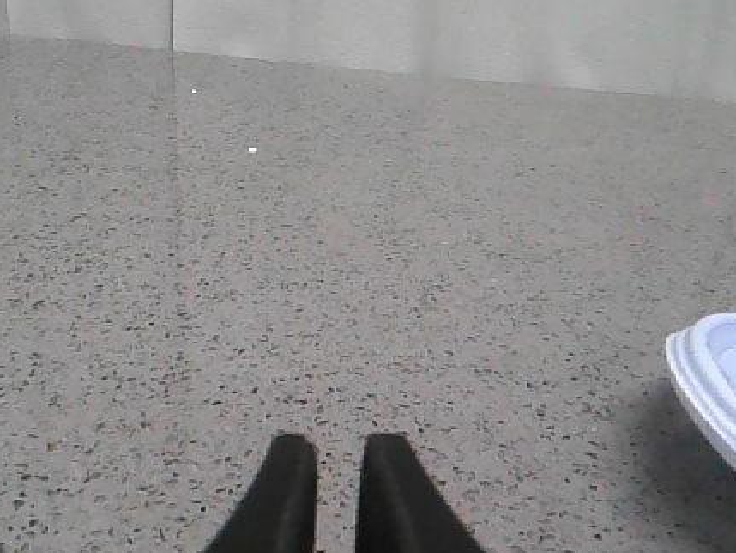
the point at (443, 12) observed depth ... 60.7 centimetres
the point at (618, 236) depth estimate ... 39.5 centimetres
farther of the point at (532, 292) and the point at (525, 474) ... The point at (532, 292)
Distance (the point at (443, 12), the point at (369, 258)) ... 31.9 centimetres
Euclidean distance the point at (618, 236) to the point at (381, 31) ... 29.0 centimetres
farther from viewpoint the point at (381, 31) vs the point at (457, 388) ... The point at (381, 31)
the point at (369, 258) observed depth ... 35.0 centimetres
